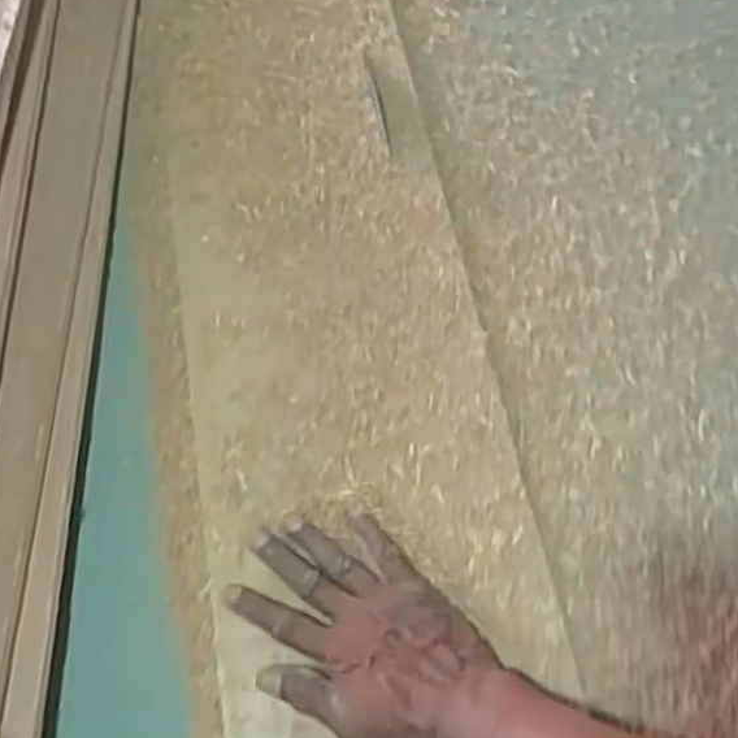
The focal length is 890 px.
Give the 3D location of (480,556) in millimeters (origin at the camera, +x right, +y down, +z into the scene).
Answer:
(74, 124, 615)

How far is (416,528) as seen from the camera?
0.623 meters

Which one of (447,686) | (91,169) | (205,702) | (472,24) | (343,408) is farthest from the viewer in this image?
(472,24)

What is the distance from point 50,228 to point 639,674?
0.535 meters

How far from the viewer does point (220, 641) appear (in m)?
0.609

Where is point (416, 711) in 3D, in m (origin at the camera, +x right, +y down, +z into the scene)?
(0.027, 0.194, 0.535)

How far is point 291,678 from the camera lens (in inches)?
22.83

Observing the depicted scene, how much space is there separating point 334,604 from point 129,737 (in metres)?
0.168

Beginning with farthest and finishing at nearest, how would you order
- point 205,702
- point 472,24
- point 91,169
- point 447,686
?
point 472,24, point 91,169, point 205,702, point 447,686

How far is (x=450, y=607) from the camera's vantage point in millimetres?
589

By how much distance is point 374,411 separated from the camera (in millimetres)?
658

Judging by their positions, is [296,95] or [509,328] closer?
[509,328]

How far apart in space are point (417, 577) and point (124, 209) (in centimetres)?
39.1

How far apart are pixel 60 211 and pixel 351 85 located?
0.275 meters

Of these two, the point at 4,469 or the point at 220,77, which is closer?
the point at 4,469

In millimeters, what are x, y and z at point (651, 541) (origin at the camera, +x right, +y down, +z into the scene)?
(193, 115, 626)

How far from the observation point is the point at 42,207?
700mm

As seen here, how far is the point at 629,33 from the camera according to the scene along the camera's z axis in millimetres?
800

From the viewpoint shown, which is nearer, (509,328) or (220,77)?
(509,328)

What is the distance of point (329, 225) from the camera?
2.363 feet

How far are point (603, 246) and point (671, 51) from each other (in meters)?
0.227

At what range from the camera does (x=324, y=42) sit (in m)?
0.797

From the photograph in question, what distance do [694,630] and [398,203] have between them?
37.9cm
